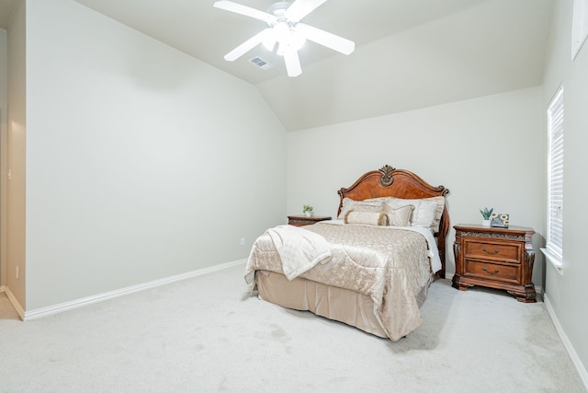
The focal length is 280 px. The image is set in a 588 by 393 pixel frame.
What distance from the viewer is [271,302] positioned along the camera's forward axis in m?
2.89

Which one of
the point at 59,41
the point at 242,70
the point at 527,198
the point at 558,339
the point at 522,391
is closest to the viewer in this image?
the point at 522,391

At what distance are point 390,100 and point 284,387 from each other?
3849mm

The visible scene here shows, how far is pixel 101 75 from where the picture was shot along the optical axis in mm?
2984

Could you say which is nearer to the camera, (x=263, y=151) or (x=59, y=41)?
(x=59, y=41)

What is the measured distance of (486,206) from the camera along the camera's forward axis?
356 centimetres

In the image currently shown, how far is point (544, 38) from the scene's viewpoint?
9.39 ft

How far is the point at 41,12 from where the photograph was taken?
261 cm

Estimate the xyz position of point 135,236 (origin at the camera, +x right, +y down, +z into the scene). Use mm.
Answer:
(-1874, 478, 3293)

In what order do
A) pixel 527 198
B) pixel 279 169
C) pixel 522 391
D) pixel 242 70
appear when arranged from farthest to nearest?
1. pixel 279 169
2. pixel 242 70
3. pixel 527 198
4. pixel 522 391

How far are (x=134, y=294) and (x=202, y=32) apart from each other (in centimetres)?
313

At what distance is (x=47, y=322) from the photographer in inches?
97.2

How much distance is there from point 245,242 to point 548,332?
12.4 ft

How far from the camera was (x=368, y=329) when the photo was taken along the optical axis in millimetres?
2217

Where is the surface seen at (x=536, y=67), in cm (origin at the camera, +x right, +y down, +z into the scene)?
(271, -144, 312)

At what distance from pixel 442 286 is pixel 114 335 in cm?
346

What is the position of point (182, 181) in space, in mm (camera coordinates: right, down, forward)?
(-1509, -199, 3764)

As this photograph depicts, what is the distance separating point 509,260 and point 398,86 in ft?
8.35

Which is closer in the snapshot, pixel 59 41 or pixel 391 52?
pixel 59 41

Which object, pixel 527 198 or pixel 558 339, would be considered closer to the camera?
pixel 558 339

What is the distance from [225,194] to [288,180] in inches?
61.4

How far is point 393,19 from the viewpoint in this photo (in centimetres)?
297

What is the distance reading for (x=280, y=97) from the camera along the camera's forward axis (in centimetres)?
484
